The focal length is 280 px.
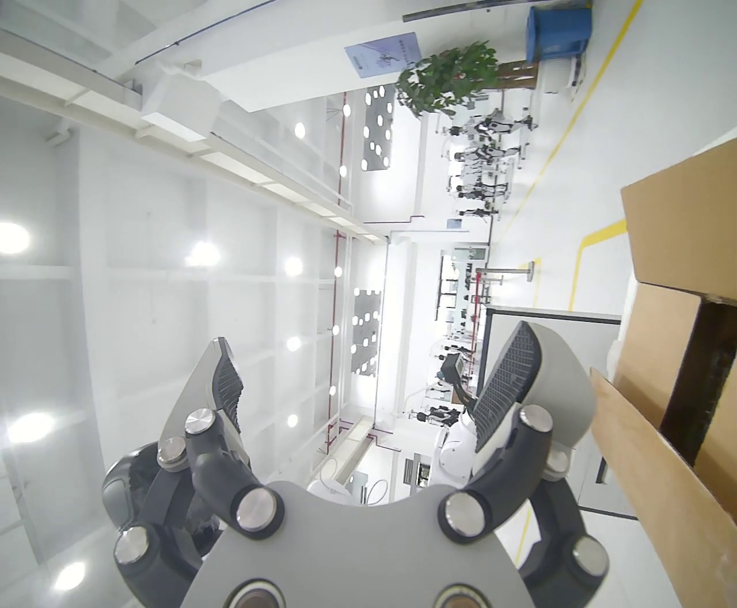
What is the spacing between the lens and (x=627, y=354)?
12.37 inches

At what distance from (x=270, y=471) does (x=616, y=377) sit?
5.823 meters

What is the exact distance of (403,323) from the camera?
6.854m

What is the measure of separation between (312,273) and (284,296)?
883mm

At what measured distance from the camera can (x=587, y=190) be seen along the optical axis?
2.130 metres

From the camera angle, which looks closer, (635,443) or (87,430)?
(635,443)

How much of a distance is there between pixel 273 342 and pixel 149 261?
2.290 meters

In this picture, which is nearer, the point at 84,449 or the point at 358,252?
the point at 84,449

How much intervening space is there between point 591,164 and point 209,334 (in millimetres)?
4620

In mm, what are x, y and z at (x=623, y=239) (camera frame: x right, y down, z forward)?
(1615, -421, 1600)

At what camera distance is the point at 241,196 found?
420.5 centimetres

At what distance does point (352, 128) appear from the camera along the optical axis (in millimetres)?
6067

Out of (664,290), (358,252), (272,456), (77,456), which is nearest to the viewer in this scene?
(664,290)

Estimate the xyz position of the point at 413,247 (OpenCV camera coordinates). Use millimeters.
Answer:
(1245, -1401, 6623)

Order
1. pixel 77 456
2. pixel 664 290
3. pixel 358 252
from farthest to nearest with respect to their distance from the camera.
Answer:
pixel 358 252 → pixel 77 456 → pixel 664 290

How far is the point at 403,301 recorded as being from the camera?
6786 mm

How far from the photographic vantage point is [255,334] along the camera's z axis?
4581 mm

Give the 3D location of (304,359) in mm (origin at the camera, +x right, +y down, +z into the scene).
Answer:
(-1130, 1078, 5645)

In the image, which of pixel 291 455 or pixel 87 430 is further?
pixel 291 455

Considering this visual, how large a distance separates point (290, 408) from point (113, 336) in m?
3.208

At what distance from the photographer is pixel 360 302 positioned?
718.3cm

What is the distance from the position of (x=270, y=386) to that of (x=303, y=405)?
3.581 ft

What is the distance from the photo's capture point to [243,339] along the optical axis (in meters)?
4.363
